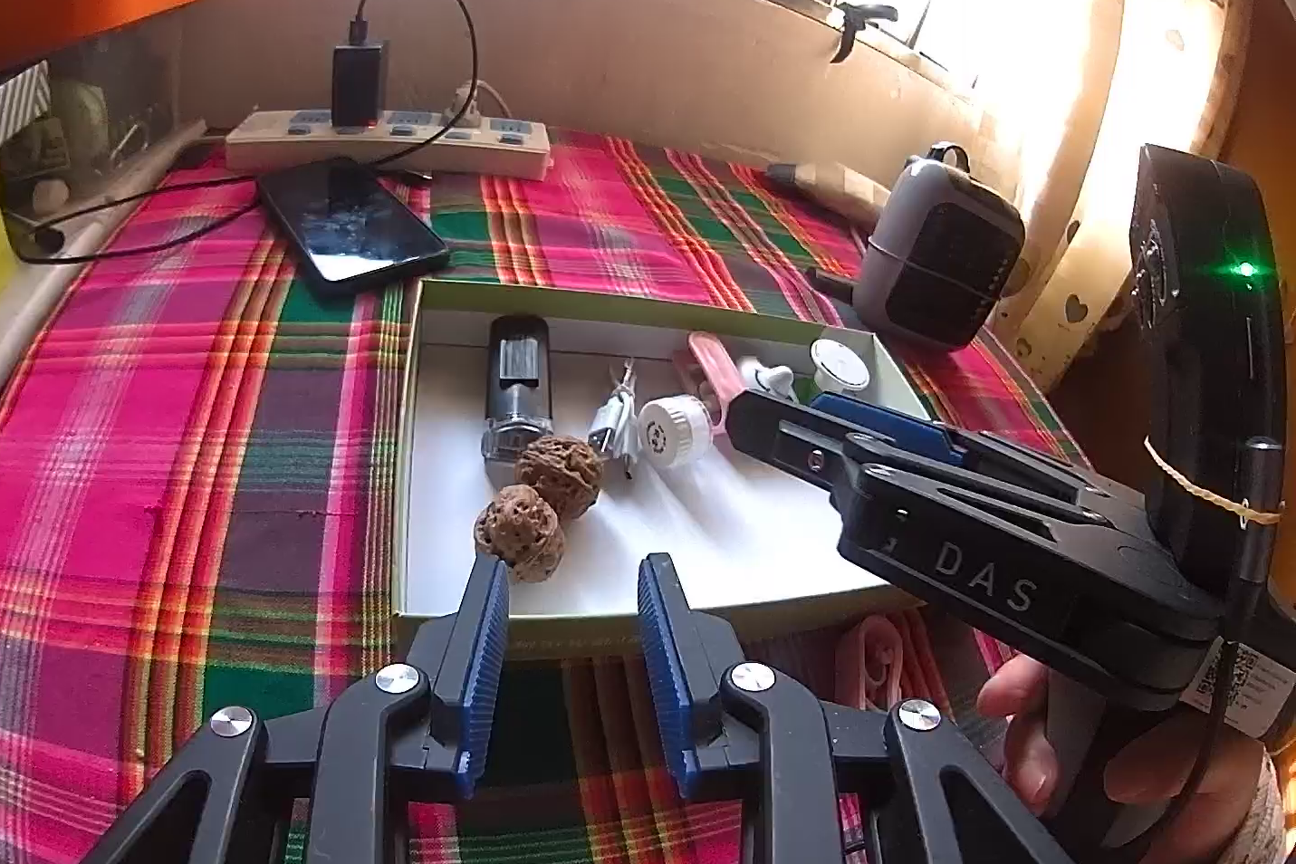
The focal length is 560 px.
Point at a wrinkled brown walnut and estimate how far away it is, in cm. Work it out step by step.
Pixel: (518, 526)
Endpoints: (489, 504), (558, 563)
Size in pixels = √((558 - 489)² + (563 - 504)²) = 91 px
True size ≈ 2.7 cm
Distance from the camera = focal length · true size / size in pixels = 560 · 2.7 / 91 = 16.6 cm
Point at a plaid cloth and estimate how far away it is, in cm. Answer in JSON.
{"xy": [166, 542], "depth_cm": 15.6}
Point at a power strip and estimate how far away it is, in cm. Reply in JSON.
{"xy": [272, 138], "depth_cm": 33.4}
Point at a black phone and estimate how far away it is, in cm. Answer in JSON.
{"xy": [352, 236], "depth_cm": 28.1}
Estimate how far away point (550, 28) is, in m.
0.444
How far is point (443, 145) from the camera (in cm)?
36.4
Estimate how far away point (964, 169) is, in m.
0.312
